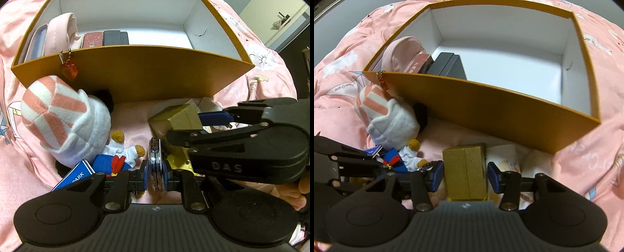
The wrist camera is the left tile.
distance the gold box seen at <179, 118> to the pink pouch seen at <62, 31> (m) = 0.16
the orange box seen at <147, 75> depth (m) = 0.16
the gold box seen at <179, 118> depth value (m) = 0.16
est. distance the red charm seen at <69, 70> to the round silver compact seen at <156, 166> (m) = 0.12
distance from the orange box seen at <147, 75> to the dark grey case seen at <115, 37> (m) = 0.07
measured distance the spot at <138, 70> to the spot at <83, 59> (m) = 0.06
